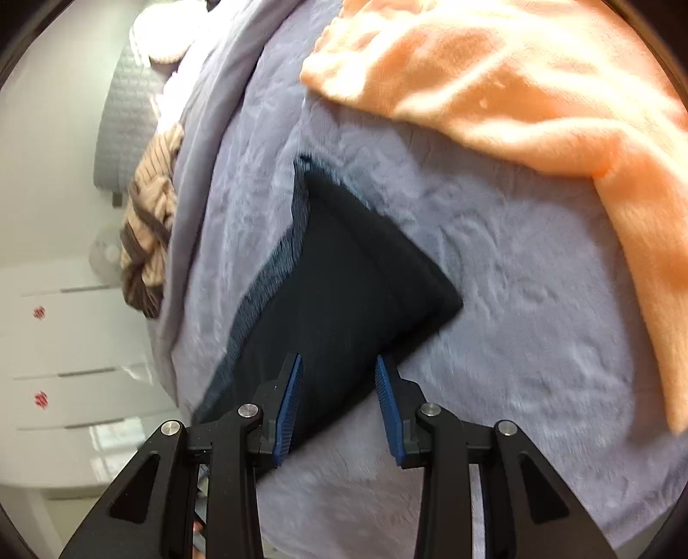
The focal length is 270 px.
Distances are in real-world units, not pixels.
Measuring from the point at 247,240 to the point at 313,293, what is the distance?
120mm

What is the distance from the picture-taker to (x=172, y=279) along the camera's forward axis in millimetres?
454

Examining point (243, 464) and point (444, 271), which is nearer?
point (243, 464)

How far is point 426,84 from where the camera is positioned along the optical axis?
0.095 m

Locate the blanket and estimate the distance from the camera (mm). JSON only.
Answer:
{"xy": [516, 301], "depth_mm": 89}

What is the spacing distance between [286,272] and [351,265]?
0.226 ft

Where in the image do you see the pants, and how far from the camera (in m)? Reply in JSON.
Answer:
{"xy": [344, 275], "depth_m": 0.155}

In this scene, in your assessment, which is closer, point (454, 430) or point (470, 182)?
point (454, 430)

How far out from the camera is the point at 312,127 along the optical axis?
0.578 feet

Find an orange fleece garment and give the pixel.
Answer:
[538, 86]

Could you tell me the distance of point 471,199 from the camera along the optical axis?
4.03 inches

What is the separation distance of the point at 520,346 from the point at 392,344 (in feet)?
0.217

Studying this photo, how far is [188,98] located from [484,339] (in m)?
1.000

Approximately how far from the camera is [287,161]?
20.2 cm

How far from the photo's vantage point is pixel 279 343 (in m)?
0.213

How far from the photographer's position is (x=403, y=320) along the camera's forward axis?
12.7 centimetres

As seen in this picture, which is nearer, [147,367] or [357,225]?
[357,225]

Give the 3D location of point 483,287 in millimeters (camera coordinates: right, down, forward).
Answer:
(62, -2, 101)

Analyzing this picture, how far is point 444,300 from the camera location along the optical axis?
0.113 metres

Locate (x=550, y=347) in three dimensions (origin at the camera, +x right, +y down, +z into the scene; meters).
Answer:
(0.081, 0.021, 0.075)
